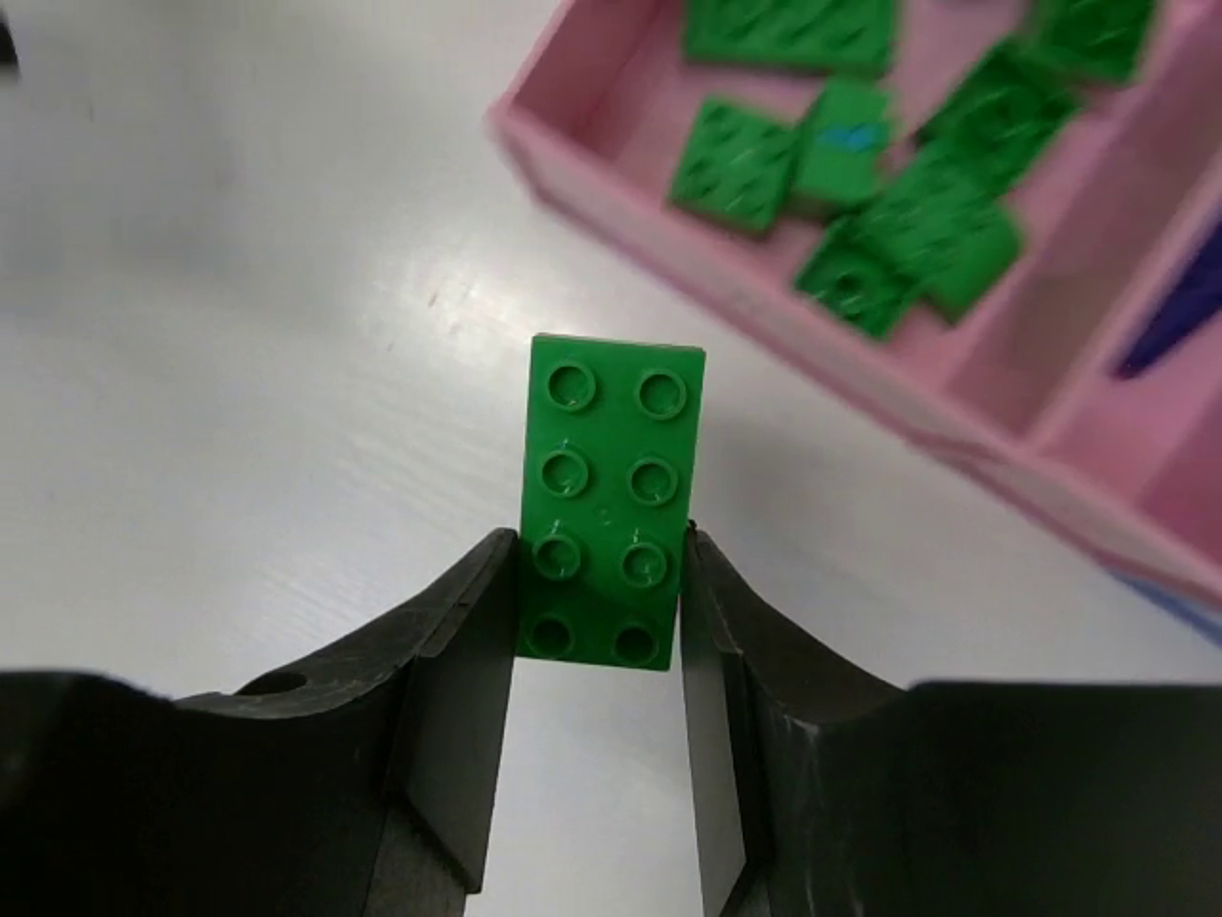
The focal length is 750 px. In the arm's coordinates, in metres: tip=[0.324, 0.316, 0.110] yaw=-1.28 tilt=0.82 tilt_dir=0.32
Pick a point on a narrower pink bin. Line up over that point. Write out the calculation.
Narrower pink bin: at (1007, 392)
Spot straight below the gripper: (598, 549)
Error right in the image: about 0.116 m
Error up in the image: about 0.034 m
Image right, in the arm's axes = (cos(yaw), sin(yaw)) = (cos(-1.28), sin(-1.28)) = (0.287, -0.958)
Image up, in the arm's axes = (-sin(yaw), cos(yaw)) = (0.958, 0.287)
Move = error right * image right + error up * image up = 0.116 * (0.287, -0.958) + 0.034 * (0.958, 0.287) = (0.066, -0.101) m
Goal = tip + move = (0.324, 0.316) + (0.066, -0.101) = (0.390, 0.215) m
Distance to move = sqrt(0.066^2 + (-0.101)^2) = 0.121 m
Already lined up (within 0.02 m)? 0.121 >= 0.02, so no
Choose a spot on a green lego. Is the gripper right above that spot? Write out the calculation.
Green lego: at (613, 415)
Spot straight below the gripper: (598, 549)
Error right in the image: about 0.004 m
Error up in the image: about 0.027 m
Image right, in the arm's axes = (cos(yaw), sin(yaw)) = (cos(-1.28), sin(-1.28)) = (0.287, -0.958)
Image up, in the arm's axes = (-sin(yaw), cos(yaw)) = (0.958, 0.287)
Move = error right * image right + error up * image up = 0.004 * (0.287, -0.958) + 0.027 * (0.958, 0.287) = (0.027, 0.004) m
Goal = tip + move = (0.324, 0.316) + (0.027, 0.004) = (0.351, 0.320) m
Distance to move = sqrt(0.027^2 + 0.004^2) = 0.027 m
Lined up (within 0.02 m)? 0.027 >= 0.02, so no
